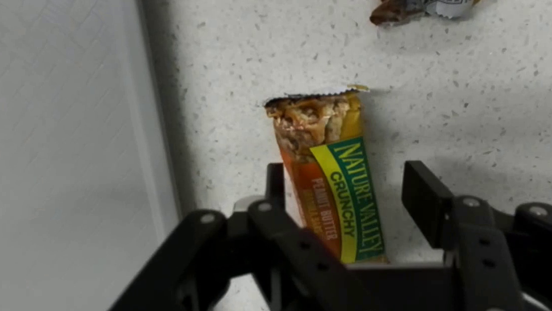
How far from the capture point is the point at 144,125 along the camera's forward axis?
17.5 cm

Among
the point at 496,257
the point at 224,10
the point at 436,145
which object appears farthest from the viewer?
the point at 436,145

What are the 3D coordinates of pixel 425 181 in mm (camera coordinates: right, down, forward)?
(57, 10, 140)

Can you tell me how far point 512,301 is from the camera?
0.073 metres

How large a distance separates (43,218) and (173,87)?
0.357ft

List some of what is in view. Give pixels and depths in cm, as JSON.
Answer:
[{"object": "peanut-butter bar", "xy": [331, 178], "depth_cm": 17.5}]

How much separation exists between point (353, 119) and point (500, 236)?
0.270 feet

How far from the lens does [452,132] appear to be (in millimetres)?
192

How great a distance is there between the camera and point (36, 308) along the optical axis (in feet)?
0.764

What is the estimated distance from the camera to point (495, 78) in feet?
0.595

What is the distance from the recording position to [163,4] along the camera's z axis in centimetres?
17.1

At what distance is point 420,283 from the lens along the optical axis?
90 millimetres

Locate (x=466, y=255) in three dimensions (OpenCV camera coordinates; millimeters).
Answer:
(46, 24, 89)

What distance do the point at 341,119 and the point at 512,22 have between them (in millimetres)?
96

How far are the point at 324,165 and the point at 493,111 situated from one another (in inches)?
3.73

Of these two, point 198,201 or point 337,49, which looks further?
point 198,201

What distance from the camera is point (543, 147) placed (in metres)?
0.193

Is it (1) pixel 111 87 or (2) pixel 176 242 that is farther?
(1) pixel 111 87
